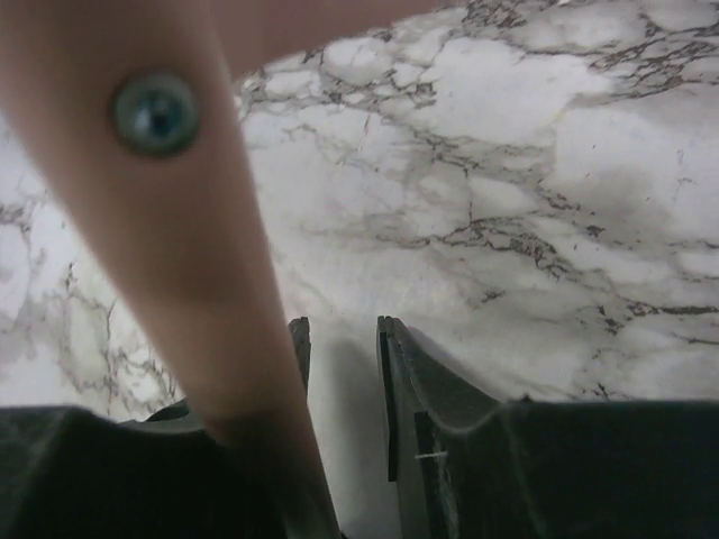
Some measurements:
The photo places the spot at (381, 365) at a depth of 0.152 meters.
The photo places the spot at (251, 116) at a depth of 0.215 meters.
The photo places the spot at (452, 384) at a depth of 0.087 meters.
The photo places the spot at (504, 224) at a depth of 0.145 meters.
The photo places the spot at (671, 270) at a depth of 0.121 meters.
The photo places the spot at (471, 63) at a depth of 0.166 meters.
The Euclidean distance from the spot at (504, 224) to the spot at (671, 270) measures 0.048 meters.
